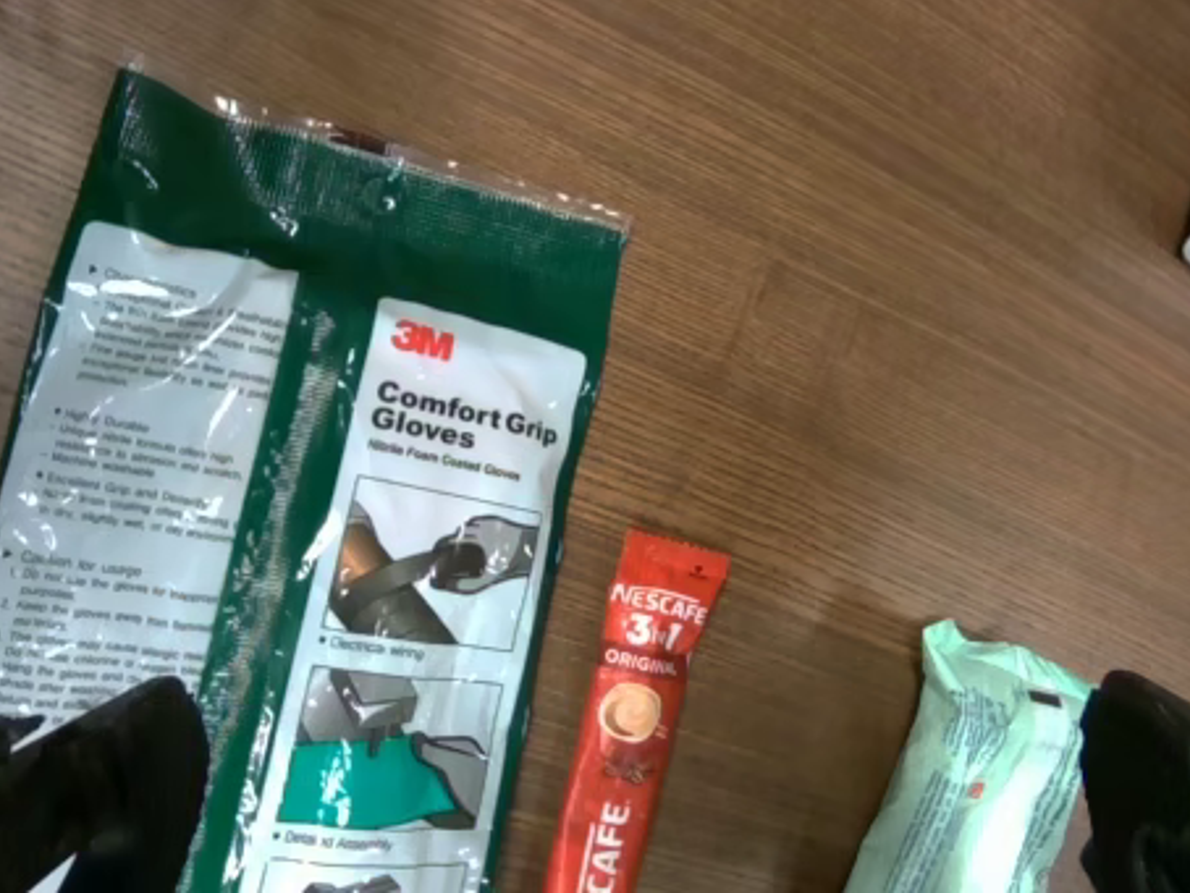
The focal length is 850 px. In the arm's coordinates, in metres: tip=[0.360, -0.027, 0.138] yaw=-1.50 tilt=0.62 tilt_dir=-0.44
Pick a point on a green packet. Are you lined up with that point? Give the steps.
Green packet: at (313, 370)
Where the gripper would land if it went straight down: (471, 588)
Offset right in the image ≈ -0.040 m
Offset up in the image ≈ 0.055 m
Image right, in the arm's axes = (cos(yaw), sin(yaw)) = (cos(-1.50), sin(-1.50)) = (0.071, -0.997)
Image up, in the arm's axes = (-sin(yaw), cos(yaw)) = (0.997, 0.071)
Move = offset right × image right + offset up × image up = -0.040 × (0.071, -0.997) + 0.055 × (0.997, 0.071) = (0.052, 0.044) m
Goal = tip + move = (0.360, -0.027) + (0.052, 0.044) = (0.412, 0.017) m
Length of the move = √(0.052² + 0.044²) = 0.068 m
Lined up (within 0.02 m)? 0.068 ≥ 0.02, so no
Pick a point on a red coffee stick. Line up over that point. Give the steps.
Red coffee stick: at (674, 574)
Where the gripper would land if it went straight down: (471, 588)
Offset right in the image ≈ 0.059 m
Offset up in the image ≈ 0.002 m
Image right, in the arm's axes = (cos(yaw), sin(yaw)) = (cos(-1.50), sin(-1.50)) = (0.071, -0.997)
Image up, in the arm's axes = (-sin(yaw), cos(yaw)) = (0.997, 0.071)
Move = offset right × image right + offset up × image up = 0.059 × (0.071, -0.997) + 0.002 × (0.997, 0.071) = (0.006, -0.059) m
Goal = tip + move = (0.360, -0.027) + (0.006, -0.059) = (0.366, -0.086) m
Length of the move = √(0.006² + (-0.059)²) = 0.059 m
Already lined up (within 0.02 m)? 0.059 ≥ 0.02, so no
